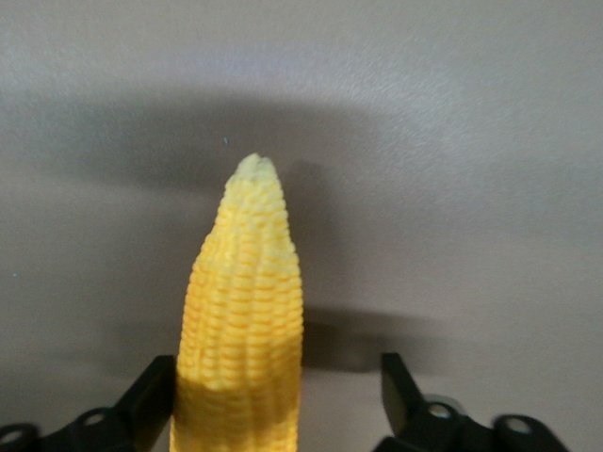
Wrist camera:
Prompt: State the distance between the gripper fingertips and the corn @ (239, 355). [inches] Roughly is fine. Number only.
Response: 2

